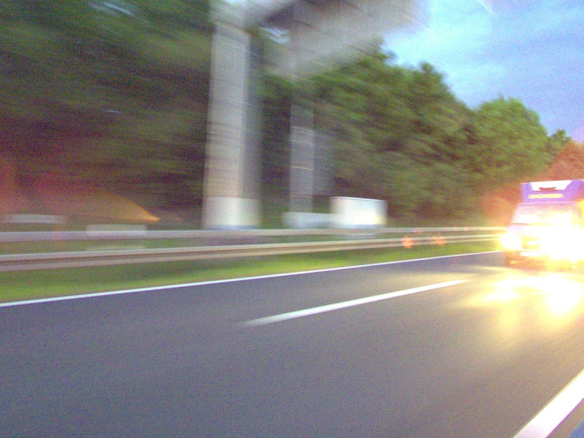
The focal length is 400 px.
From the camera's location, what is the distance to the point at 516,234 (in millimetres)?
13911

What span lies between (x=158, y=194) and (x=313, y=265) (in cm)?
706

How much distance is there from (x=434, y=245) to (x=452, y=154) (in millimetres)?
17666

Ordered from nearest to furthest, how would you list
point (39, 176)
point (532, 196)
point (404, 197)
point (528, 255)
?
1. point (39, 176)
2. point (528, 255)
3. point (532, 196)
4. point (404, 197)

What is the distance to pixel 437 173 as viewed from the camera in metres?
28.4

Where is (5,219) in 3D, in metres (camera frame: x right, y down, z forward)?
(-8.46, 0.01, 11.50)

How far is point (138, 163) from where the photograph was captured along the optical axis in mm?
14047

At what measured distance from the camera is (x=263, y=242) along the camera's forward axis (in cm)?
1325

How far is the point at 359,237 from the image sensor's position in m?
16.6

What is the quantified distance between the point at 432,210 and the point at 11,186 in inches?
957

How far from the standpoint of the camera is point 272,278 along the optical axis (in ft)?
32.9

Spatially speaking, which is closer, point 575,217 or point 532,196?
point 575,217

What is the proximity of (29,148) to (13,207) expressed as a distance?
2.00 metres

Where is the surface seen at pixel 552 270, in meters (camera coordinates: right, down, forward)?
(7.93, 1.50, 12.52)

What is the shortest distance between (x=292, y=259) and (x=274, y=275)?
2.20 metres

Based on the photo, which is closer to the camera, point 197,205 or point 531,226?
point 531,226

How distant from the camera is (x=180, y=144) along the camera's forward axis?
607 inches

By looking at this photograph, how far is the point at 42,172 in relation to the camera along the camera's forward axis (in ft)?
42.5

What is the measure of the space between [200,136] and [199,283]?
7.86 meters

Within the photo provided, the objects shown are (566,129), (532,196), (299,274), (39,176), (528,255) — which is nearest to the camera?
(299,274)

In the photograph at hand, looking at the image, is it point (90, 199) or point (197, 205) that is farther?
point (197, 205)

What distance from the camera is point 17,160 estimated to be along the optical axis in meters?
12.2

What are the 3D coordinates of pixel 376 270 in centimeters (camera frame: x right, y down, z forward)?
(249, 145, 1192)
